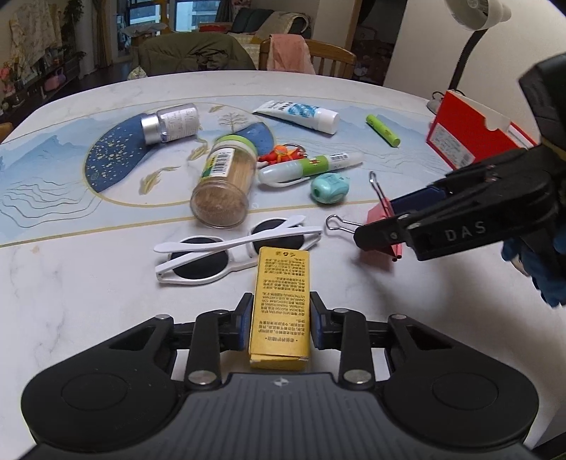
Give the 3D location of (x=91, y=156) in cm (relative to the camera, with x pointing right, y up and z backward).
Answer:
(-24.5, 10.3, -26.9)

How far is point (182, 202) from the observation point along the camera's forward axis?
0.233 meters

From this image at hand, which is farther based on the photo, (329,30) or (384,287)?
(329,30)

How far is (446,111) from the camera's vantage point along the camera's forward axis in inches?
13.77

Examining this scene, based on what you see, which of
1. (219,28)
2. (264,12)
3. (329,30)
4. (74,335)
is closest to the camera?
(74,335)

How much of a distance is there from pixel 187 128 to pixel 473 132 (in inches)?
16.28

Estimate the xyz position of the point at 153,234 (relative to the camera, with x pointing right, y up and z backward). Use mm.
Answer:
(-106, 1, -205)

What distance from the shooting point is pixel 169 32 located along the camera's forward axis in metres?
3.129

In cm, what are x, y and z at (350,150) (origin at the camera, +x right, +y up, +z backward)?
(9.3, 11.4, -33.6)

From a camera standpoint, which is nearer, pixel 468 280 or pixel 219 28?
pixel 468 280

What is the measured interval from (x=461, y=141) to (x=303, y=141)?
0.264m

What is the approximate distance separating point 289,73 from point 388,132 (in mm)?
341

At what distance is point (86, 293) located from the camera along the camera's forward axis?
0.159 metres

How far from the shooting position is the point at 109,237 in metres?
0.195

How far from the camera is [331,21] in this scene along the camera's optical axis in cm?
158.4

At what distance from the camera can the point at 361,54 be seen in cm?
299.9

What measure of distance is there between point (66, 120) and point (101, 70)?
4414 mm

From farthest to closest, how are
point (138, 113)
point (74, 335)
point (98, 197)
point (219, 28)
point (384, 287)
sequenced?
point (219, 28) → point (138, 113) → point (98, 197) → point (384, 287) → point (74, 335)

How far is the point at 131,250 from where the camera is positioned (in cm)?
19.1

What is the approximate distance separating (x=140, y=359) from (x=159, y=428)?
0.027m

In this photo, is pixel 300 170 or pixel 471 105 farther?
pixel 471 105

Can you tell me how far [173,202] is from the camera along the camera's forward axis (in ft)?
0.760

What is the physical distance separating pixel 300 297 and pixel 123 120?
1.259ft
